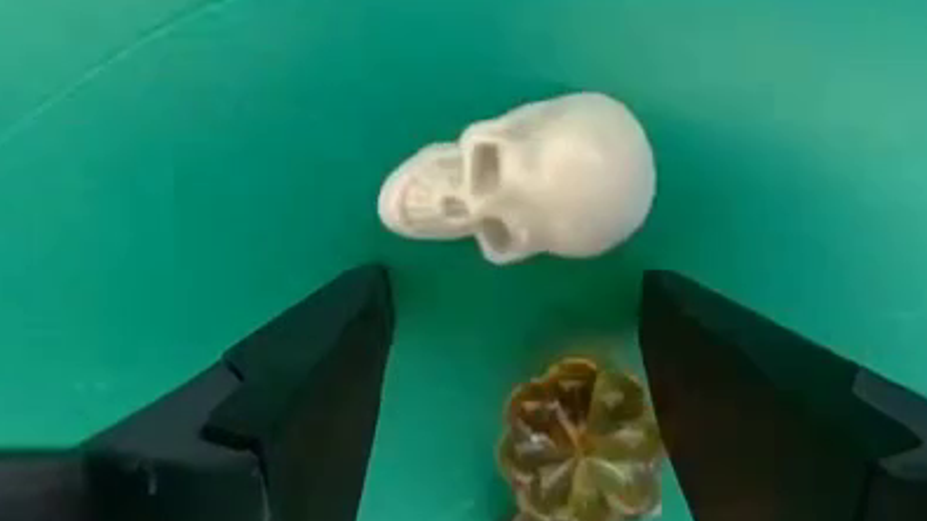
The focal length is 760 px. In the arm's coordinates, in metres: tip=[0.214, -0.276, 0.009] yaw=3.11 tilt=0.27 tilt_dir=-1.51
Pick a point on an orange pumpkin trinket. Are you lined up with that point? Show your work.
Orange pumpkin trinket: pixel (578, 440)
Spot straight below the gripper: (517, 300)
Gap right in the picture ~ 0.009 m
Gap up in the picture ~ -0.017 m
Picture right, in the arm's axes = (cos(yaw), sin(yaw)) = (cos(3.11), sin(3.11)) = (-1.000, 0.032)
Picture up, in the arm's axes = (-sin(yaw), cos(yaw)) = (-0.032, -1.000)
Move = gap right * picture right + gap up * picture up = 0.009 * (-1.000, 0.032) + (-0.017) * (-0.032, -1.000) = (-0.008, 0.017) m
New position = tip + move = (0.214, -0.276) + (-0.008, 0.017) = (0.206, -0.259) m
Distance to move = sqrt((-0.008)**2 + 0.017**2) = 0.019 m
Lined up (within 0.02 m)? 0.019 < 0.02, so yes
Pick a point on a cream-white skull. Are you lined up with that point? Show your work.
Cream-white skull: pixel (529, 179)
Spot straight below the gripper: (517, 300)
Gap right in the picture ~ 0.000 m
Gap up in the picture ~ 0.018 m
Picture right, in the arm's axes = (cos(yaw), sin(yaw)) = (cos(3.11), sin(3.11)) = (-1.000, 0.032)
Picture up, in the arm's axes = (-sin(yaw), cos(yaw)) = (-0.032, -1.000)
Move = gap right * picture right + gap up * picture up = 0.000 * (-1.000, 0.032) + 0.018 * (-0.032, -1.000) = (-0.001, -0.018) m
New position = tip + move = (0.214, -0.276) + (-0.001, -0.018) = (0.213, -0.294) m
Distance to move = sqrt((-0.001)**2 + (-0.018)**2) = 0.018 m
Lined up (within 0.02 m)? 0.018 < 0.02, so yes
